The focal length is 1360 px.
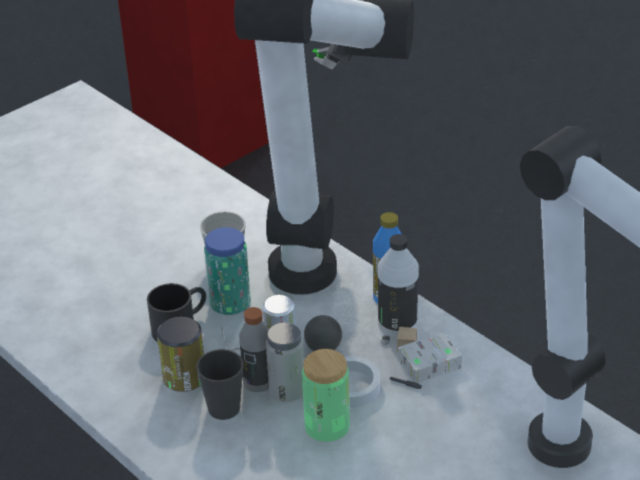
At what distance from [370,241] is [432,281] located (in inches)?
10.06

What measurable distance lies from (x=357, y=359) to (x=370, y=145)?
2177mm

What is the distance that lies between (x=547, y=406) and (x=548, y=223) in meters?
0.34

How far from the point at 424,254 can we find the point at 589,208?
7.004 feet

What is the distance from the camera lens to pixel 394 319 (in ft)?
7.75

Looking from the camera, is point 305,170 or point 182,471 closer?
point 182,471

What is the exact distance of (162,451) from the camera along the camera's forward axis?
2188 mm

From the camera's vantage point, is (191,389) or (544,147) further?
(191,389)

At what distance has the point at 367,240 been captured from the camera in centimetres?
403.1

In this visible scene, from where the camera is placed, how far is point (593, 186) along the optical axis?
5.985 ft

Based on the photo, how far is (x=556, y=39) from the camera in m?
4.93

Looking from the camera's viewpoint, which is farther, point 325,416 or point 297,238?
point 297,238

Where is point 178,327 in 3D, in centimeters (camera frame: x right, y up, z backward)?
(-23.4, -14.5, -225.7)

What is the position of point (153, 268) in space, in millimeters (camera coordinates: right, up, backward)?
(-312, -53, -2555)

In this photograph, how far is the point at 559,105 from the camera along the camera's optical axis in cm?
458.1

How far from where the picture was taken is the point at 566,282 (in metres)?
1.95

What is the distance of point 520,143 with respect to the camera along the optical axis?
4.41m
